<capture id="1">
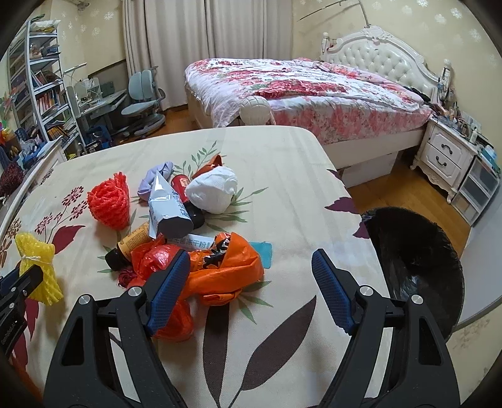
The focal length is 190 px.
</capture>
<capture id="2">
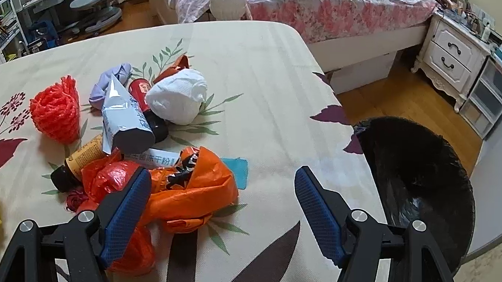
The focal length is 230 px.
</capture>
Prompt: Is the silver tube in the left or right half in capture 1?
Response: left

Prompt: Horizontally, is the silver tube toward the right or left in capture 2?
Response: left

